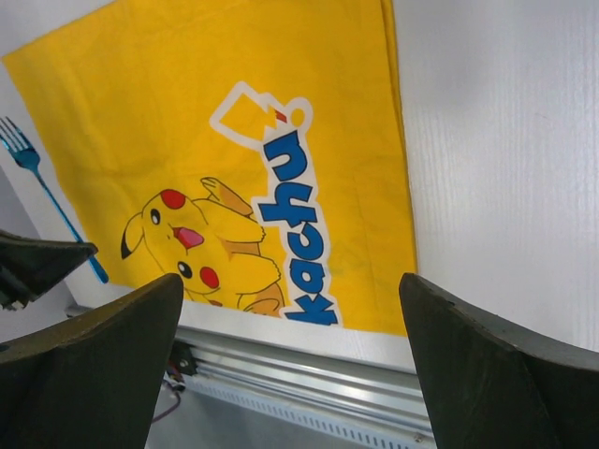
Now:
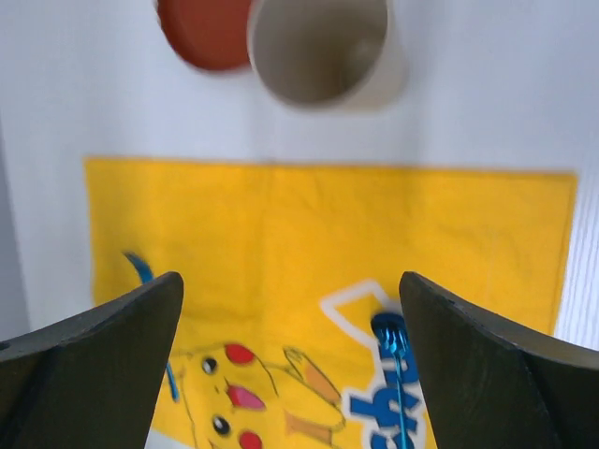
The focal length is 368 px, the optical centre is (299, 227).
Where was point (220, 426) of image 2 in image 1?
[183, 269]
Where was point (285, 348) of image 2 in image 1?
[201, 178]
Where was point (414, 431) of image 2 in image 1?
[315, 219]
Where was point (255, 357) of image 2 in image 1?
[184, 197]
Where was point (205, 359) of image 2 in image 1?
[151, 213]
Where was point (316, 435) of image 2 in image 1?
[249, 251]
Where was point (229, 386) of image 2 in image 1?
[174, 230]
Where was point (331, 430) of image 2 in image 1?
[257, 242]
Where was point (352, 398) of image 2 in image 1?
[259, 204]
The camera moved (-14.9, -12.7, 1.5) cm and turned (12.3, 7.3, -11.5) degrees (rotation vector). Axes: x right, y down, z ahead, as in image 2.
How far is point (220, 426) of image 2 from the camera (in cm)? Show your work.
Same point in image 1: (183, 269)
Lens distortion: small
With the camera's turn undone = (183, 269) rotated by (-12.3, -7.3, 11.5) degrees = (108, 324)
Shift in x = 108 − 220 = -112 px
Pixels from centre = 108 − 299 = -191 px
Depth = (focal length × move right − pixels from centre × move ahead) ÷ shift = (368 × (-14.9) − (-191) × 1.5) ÷ (-112) = (-5483.2 − (-286.5)) ÷ (-112) = -5196.7 ÷ (-112) = 46.4 cm
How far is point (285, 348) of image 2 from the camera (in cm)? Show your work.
Same point in image 1: (201, 178)
Lens distortion: small
With the camera's turn undone = (201, 178) rotated by (-12.3, -7.3, 11.5) degrees = (155, 233)
Shift in x = 155 − 285 = -130 px
Pixels from centre = 155 − 299 = -144 px
Depth = (focal length × move right − pixels from centre × move ahead) ÷ shift = (368 × (-14.9) − (-144) × 1.5) ÷ (-130) = (-5483.2 − (-216)) ÷ (-130) = -5267.2 ÷ (-130) = 40.5 cm
